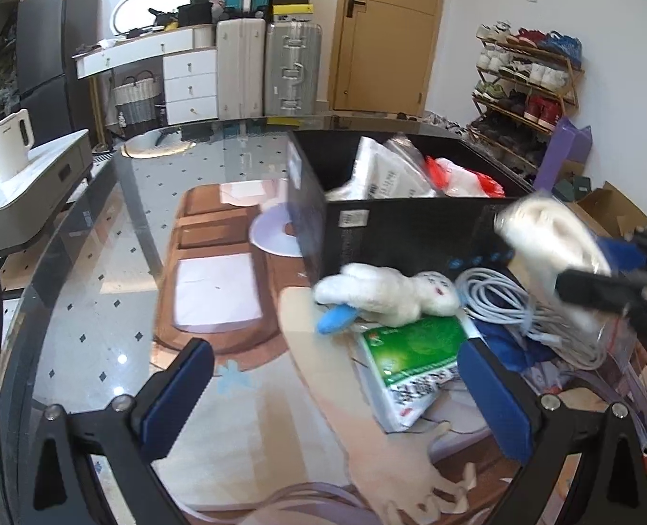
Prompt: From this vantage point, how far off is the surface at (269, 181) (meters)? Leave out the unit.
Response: 0.301

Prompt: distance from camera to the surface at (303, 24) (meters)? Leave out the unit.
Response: 1.326

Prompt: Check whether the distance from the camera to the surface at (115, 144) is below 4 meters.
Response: yes

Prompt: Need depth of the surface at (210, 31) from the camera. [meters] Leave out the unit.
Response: 1.254

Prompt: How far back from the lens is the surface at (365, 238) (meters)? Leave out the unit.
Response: 0.155

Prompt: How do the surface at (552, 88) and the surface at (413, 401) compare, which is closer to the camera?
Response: surface at (413, 401)

